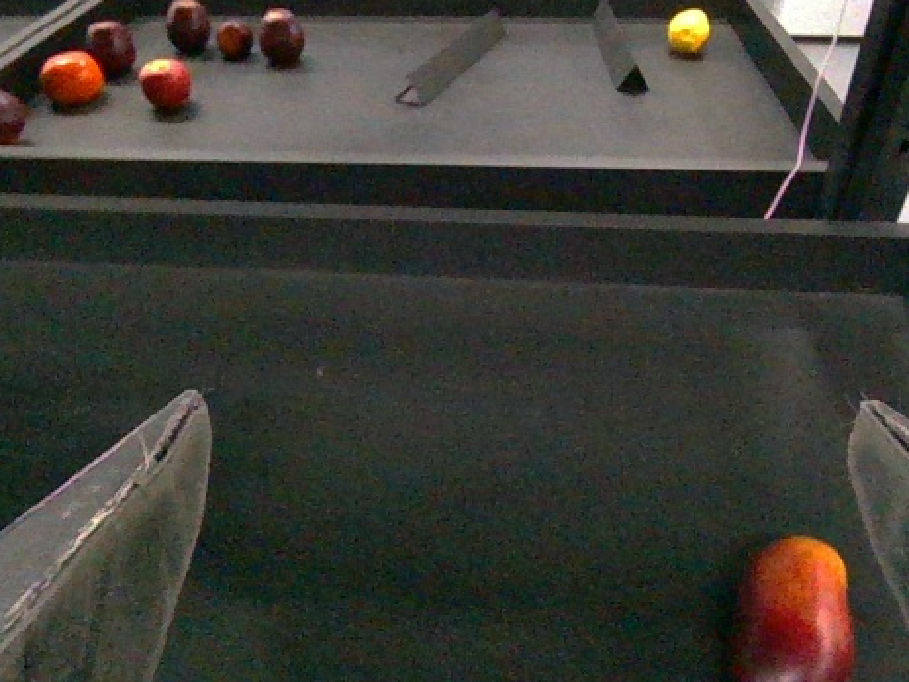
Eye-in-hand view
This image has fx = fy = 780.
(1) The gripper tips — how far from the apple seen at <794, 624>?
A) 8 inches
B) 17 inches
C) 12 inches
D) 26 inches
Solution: B
